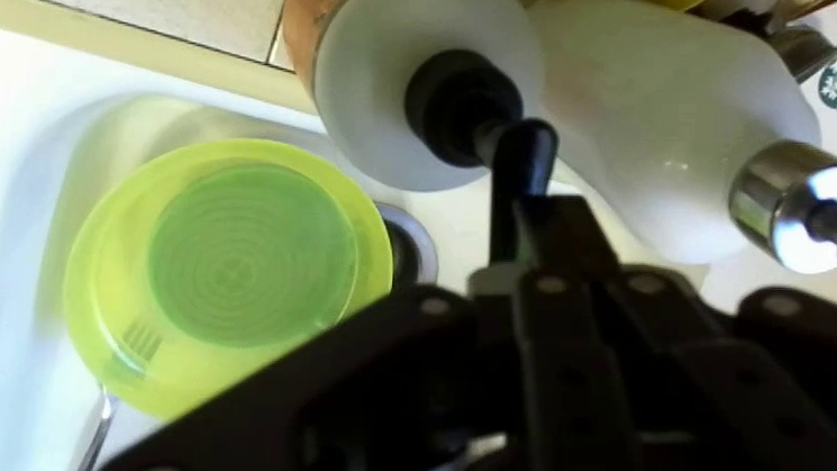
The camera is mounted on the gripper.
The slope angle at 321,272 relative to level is 2 degrees.
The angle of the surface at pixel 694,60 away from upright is 14 degrees.
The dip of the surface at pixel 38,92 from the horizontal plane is 23 degrees.
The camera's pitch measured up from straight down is 30 degrees.
